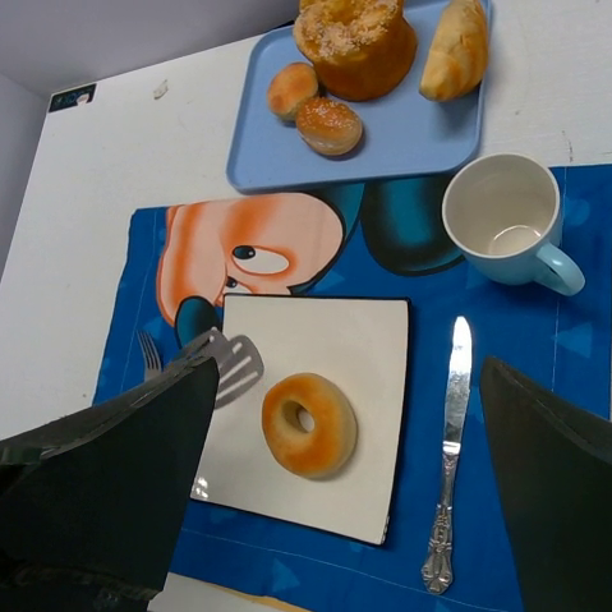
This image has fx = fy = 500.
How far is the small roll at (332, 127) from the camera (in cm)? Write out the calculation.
Real size ≈ 7.0 cm
Edges: (297, 127), (362, 127)
Apparent size = 362 - 297 = 65 px
Depth = focal length · real size / apparent size = 500 · 7.0 / 65 = 53.8 cm
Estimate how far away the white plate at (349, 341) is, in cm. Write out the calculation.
Real size ≈ 21.2 cm
Edges: (288, 521), (325, 298)
Apparent size = √((325 - 288)² + (521 - 298)²) = 226 px
Depth = focal length · real size / apparent size = 500 · 21.2 / 226 = 46.9 cm
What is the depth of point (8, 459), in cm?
7.3
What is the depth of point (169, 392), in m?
0.116
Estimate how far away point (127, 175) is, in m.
0.701
